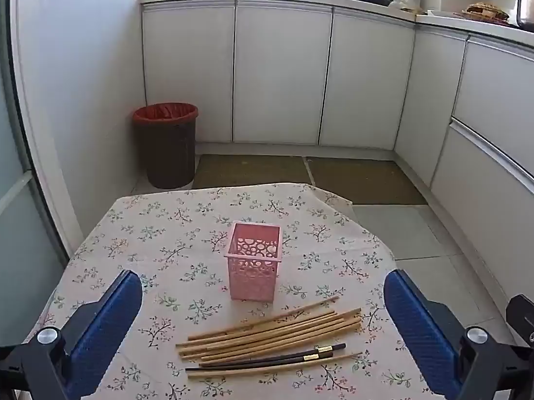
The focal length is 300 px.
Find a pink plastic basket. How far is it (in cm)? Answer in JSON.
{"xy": [249, 277], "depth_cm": 41.5}
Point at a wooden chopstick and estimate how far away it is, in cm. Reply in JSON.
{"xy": [204, 374], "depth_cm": 33.0}
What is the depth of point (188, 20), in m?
1.06
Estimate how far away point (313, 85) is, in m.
1.24
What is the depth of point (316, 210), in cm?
64.6
